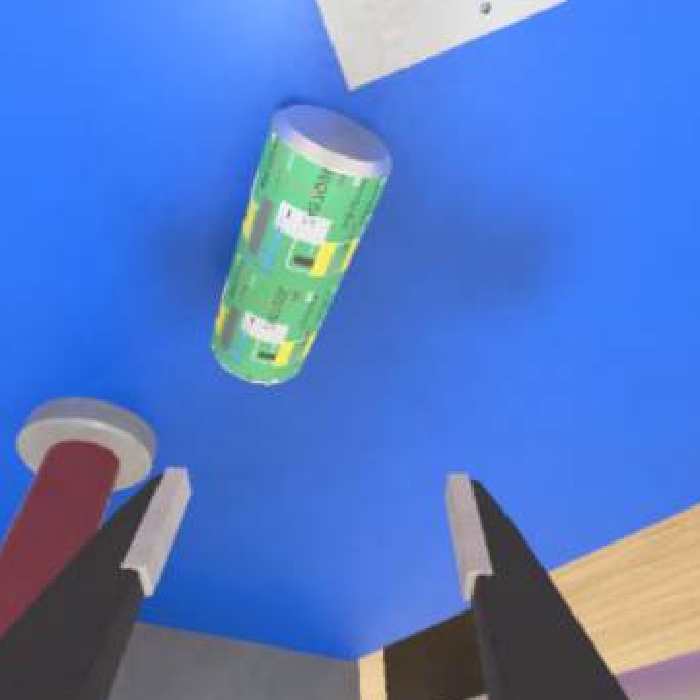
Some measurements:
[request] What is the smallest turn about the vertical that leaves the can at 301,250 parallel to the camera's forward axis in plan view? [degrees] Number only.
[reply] 23
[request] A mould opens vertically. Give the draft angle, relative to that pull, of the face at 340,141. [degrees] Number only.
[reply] 0
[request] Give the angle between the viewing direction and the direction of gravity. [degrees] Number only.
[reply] 44
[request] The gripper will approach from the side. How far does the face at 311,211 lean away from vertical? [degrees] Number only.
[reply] 84
